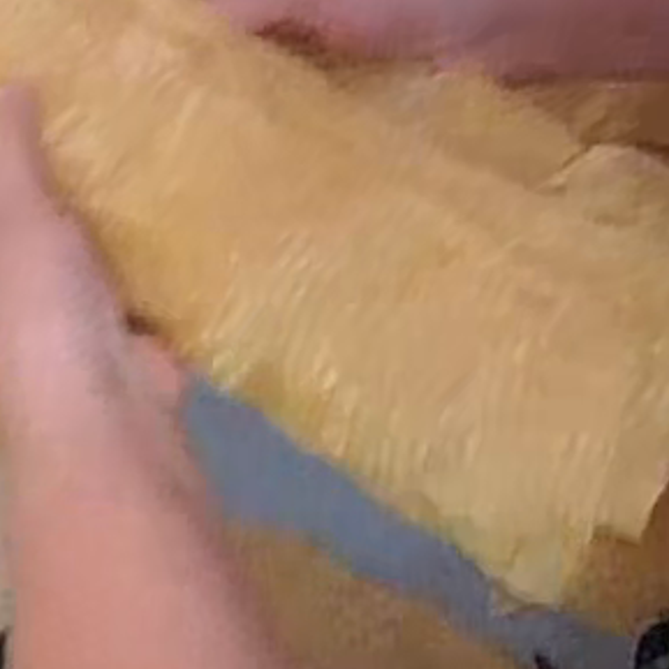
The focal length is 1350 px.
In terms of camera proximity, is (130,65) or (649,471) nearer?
(649,471)

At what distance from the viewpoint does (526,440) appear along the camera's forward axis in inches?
15.57

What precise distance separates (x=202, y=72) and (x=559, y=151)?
0.381 ft

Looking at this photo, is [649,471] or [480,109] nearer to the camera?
[649,471]

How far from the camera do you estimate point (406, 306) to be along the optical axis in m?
0.40

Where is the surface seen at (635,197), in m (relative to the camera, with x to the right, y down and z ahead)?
(0.096, -0.044, 0.428)

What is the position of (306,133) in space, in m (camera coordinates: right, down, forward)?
(-0.008, -0.062, 0.417)

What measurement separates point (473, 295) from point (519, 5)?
0.315ft

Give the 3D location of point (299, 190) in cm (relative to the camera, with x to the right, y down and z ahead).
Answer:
(-1.0, -4.4, 41.2)

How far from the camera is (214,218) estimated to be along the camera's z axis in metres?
0.41

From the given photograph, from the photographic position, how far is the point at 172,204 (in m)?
0.41

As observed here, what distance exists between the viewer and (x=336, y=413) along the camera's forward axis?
1.331 ft

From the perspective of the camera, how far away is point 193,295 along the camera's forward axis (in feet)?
1.35

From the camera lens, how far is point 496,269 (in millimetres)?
400

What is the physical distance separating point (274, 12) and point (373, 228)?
8.0cm

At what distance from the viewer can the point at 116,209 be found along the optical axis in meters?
0.42

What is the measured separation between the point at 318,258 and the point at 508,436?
7.8 centimetres

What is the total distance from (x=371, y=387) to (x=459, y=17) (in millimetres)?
121

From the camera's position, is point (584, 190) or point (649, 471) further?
point (584, 190)

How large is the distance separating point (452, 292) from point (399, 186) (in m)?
0.04

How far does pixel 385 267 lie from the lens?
40.4 cm
